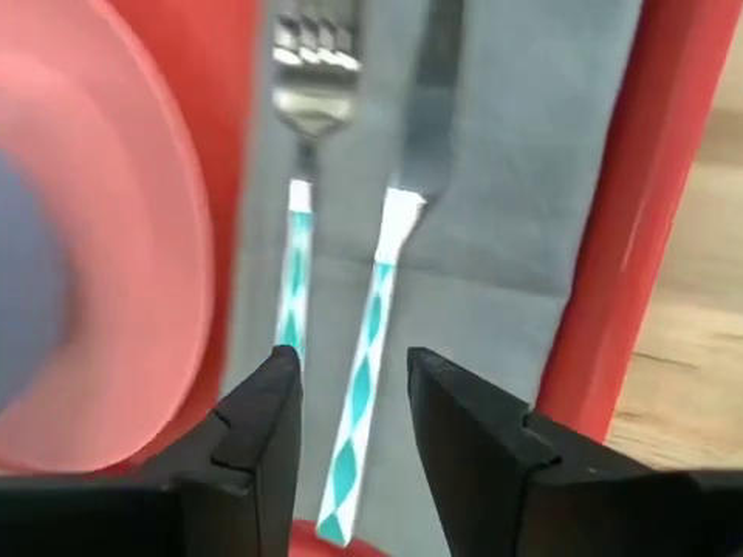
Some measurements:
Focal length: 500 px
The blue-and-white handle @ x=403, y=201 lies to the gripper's right.
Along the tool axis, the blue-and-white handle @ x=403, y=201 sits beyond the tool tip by 7.6 cm.
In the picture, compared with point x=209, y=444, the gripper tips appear higher.
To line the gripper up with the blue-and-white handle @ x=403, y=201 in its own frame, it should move 2.0 cm to the right and 2.0 cm up.
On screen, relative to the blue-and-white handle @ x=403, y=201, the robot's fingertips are lower.
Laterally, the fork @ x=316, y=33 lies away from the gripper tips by 1.0 cm to the left.
